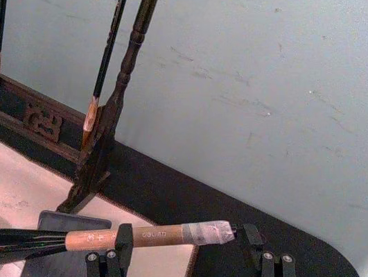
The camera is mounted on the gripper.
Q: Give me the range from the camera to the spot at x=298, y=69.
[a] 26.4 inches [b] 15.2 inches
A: b
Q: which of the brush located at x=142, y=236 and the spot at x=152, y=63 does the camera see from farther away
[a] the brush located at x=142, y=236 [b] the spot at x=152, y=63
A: b
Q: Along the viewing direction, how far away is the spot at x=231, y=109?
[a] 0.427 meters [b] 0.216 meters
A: a
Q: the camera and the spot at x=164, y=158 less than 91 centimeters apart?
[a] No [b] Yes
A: b
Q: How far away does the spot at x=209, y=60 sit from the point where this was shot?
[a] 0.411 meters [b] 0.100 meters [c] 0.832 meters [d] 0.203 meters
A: a
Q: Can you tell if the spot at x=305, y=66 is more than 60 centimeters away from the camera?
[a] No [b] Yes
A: a
